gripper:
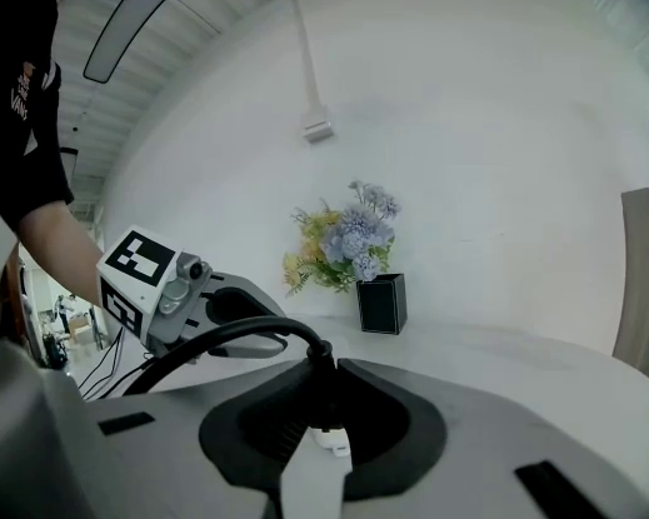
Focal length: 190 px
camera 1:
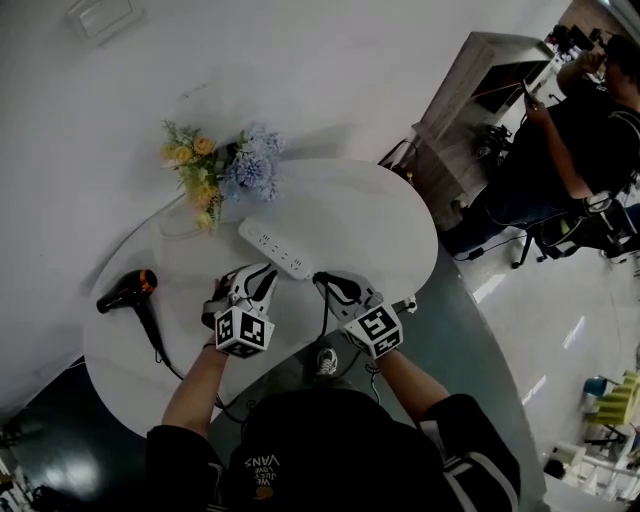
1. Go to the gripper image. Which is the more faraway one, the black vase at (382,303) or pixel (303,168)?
pixel (303,168)
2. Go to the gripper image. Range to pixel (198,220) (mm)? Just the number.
750
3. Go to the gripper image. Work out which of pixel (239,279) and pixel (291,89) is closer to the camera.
pixel (239,279)
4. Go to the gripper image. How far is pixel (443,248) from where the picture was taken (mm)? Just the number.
432
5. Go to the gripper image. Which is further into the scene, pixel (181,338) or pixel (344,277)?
pixel (344,277)
